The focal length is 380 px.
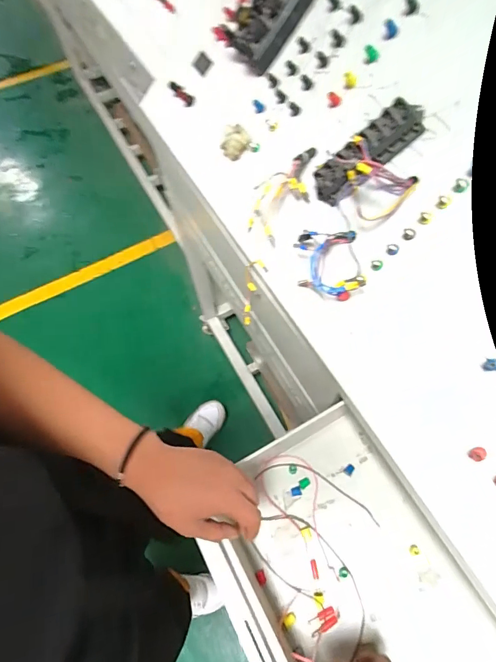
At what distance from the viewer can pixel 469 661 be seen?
477 mm

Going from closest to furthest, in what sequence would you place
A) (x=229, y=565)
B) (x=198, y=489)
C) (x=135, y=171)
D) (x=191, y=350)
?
(x=198, y=489)
(x=229, y=565)
(x=191, y=350)
(x=135, y=171)

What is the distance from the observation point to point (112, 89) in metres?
2.177

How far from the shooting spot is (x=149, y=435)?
404mm

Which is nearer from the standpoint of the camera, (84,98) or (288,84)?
(288,84)

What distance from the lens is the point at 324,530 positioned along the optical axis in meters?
0.554

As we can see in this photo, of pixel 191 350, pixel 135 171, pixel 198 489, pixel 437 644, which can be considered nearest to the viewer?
pixel 198 489

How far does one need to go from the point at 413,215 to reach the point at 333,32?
0.974ft

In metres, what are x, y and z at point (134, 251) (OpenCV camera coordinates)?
(-0.564, -0.398, 1.905)

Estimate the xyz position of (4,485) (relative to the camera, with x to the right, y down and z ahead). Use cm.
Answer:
(-16.5, 10.5, 26.0)

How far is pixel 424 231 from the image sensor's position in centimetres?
44.2

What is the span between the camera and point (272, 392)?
1435mm

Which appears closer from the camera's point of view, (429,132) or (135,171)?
(429,132)

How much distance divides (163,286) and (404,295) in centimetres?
148.3

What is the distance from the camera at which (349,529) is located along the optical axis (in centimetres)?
55.2

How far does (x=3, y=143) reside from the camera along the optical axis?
2.325 metres

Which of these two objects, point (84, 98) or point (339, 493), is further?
point (84, 98)

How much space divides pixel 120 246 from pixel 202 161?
4.981 ft

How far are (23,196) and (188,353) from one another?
1.440 meters

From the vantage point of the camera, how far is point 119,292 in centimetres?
185.7

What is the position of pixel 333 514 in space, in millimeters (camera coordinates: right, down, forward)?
(125, 268, 561)

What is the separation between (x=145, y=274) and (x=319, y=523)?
153.8cm

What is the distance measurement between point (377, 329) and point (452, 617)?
1.263 ft
